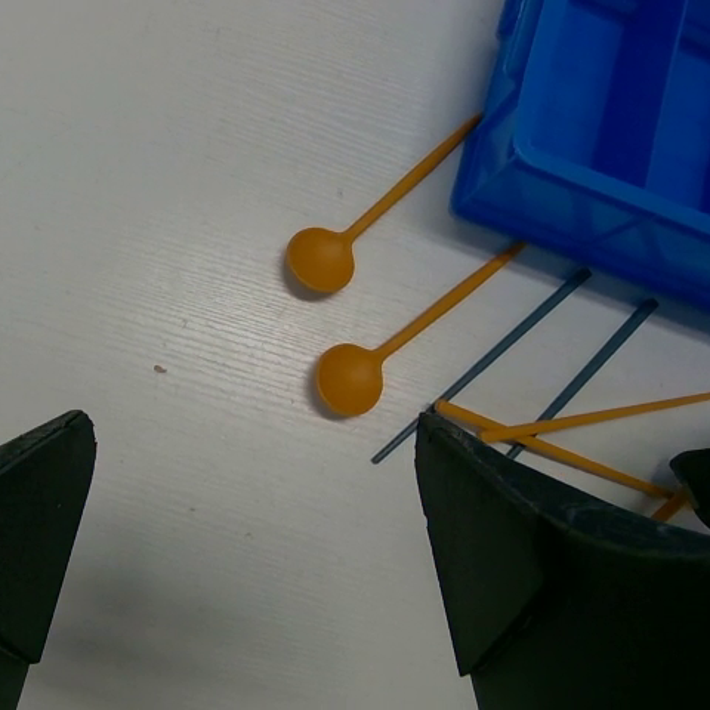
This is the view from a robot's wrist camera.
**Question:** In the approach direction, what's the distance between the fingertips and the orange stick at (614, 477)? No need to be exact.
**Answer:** 0.09 m

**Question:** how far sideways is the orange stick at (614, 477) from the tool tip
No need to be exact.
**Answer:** 0.22 m right

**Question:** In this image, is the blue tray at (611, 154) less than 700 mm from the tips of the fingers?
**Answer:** yes

